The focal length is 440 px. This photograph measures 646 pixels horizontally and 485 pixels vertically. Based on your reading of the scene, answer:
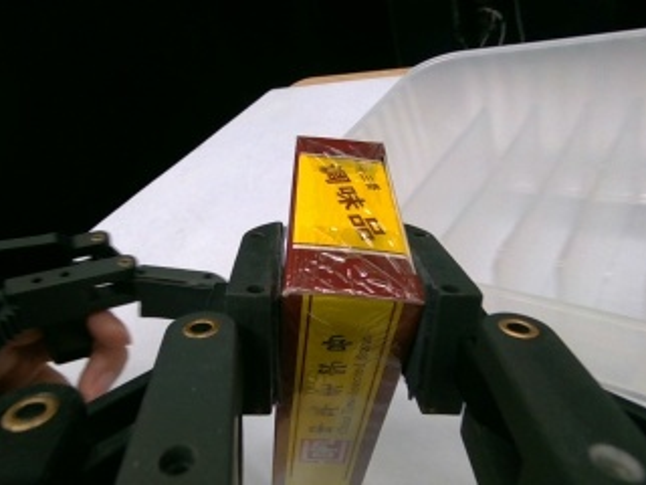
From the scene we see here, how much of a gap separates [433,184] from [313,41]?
4.631ft

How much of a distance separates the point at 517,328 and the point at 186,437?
0.05 m

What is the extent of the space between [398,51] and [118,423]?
5.385 ft

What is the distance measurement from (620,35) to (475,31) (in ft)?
5.68

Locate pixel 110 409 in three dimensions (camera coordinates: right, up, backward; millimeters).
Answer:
(-32, -25, -64)

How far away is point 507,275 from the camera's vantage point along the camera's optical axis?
232 millimetres

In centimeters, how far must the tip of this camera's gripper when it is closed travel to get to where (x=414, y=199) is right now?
12.1

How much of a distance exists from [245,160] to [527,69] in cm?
30.9

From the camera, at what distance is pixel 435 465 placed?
0.18 meters

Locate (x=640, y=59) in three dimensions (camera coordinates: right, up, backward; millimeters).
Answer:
(151, 87, -218)

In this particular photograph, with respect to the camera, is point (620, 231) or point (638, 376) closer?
point (638, 376)

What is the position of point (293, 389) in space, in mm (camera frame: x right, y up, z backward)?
(-6, -29, -88)

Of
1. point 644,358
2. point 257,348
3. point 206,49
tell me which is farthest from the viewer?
point 206,49

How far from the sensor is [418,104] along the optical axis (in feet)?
0.91

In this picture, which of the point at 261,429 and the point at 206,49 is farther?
the point at 206,49

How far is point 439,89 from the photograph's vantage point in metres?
0.28

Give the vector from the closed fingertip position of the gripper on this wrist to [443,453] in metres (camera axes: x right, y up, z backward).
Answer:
(0.048, -0.082, -0.074)

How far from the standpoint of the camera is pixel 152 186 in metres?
0.52

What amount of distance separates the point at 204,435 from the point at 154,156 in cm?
123.4

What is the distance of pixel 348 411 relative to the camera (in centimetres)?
9.3

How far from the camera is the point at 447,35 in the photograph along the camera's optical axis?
5.076ft

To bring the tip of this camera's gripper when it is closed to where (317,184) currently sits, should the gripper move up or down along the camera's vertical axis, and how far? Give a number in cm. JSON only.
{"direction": "up", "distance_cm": 2.0}

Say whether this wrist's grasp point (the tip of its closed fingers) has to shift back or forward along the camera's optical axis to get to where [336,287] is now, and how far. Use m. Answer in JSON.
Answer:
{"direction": "back", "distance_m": 0.036}

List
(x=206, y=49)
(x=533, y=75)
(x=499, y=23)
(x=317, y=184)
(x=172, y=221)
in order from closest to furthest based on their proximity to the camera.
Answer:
(x=317, y=184)
(x=533, y=75)
(x=172, y=221)
(x=206, y=49)
(x=499, y=23)

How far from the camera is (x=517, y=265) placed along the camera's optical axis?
23.9 centimetres

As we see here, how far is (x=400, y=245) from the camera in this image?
88mm
